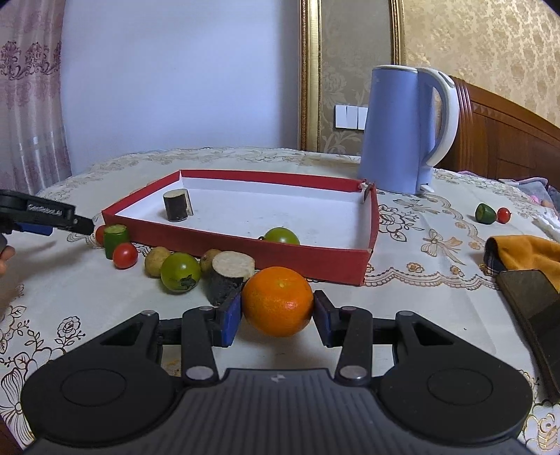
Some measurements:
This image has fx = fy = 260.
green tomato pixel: <180, 272>
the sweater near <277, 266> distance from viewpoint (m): no sweater in view
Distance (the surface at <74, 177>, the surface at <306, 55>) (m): 0.873
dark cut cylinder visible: yes
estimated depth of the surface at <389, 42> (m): 0.732
